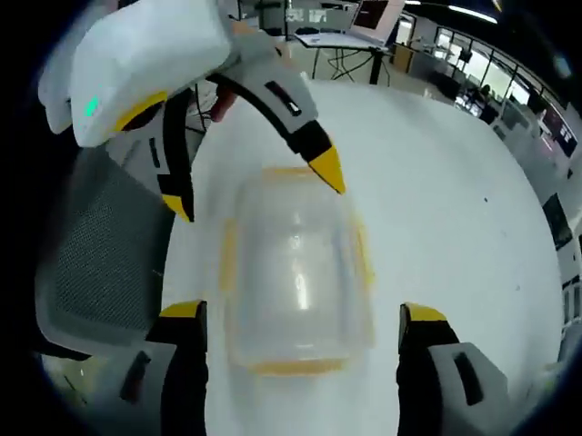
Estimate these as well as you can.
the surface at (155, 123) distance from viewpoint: 0.09 m
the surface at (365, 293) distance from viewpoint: 0.20 m
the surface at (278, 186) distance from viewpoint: 0.27 m
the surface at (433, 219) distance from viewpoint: 0.24 m
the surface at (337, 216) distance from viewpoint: 0.25 m
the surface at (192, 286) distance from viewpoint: 0.20 m
